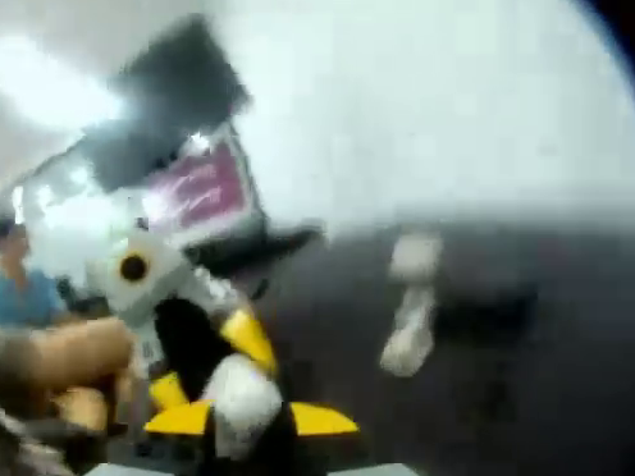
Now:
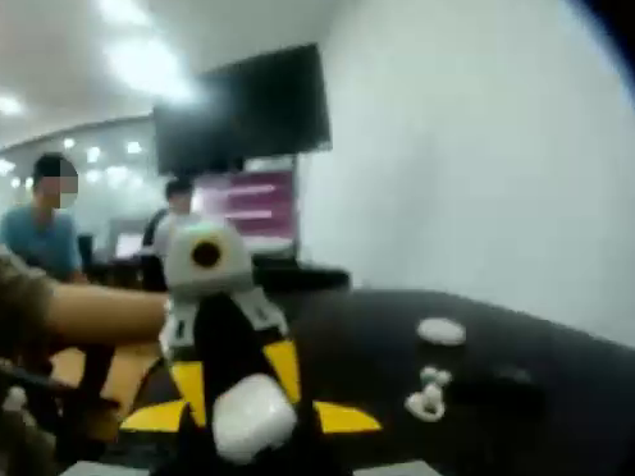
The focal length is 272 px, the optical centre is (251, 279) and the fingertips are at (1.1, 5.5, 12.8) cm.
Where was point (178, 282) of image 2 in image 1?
[124, 305]
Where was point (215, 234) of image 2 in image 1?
[131, 249]
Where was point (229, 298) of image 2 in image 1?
[183, 298]
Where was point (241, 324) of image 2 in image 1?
[201, 320]
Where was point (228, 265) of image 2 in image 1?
[160, 270]
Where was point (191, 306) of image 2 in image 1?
[148, 321]
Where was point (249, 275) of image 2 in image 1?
[187, 271]
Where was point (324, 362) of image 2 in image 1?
[298, 331]
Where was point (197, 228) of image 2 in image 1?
[114, 249]
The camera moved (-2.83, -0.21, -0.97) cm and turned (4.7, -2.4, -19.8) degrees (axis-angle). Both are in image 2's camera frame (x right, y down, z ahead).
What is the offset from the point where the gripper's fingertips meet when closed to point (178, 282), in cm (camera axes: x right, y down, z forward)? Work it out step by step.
In image 1: (124, 305)
Lens distortion: too large to triangulate
Estimated depth ≈ 21.9 cm
Right of the camera = (x - centre x) · depth / focal length = (178 - 251) · 21.9 / 272 = -5.9 cm
Down from the camera = (y - centre y) · depth / focal length = (282 - 279) · 21.9 / 272 = 0.2 cm
Offset = (right, down, depth) - fingertips = (-5.9, 0.2, 21.9) - (1.1, 5.5, 12.8) = (-7.0, -5.3, 9.1) cm
If I closed now, would that point be between the fingertips? no
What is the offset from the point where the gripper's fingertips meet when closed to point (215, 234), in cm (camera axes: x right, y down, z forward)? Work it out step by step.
In image 1: (131, 249)
Lens distortion: too large to triangulate
Estimated depth ≈ 21.3 cm
Right of the camera = (x - centre x) · depth / focal length = (215 - 251) · 21.3 / 272 = -2.8 cm
Down from the camera = (y - centre y) · depth / focal length = (234 - 279) · 21.3 / 272 = -3.5 cm
Offset = (right, down, depth) - fingertips = (-2.8, -3.5, 21.3) - (1.1, 5.5, 12.8) = (-3.9, -9.0, 8.5) cm
If I closed now, would that point be between the fingertips? no
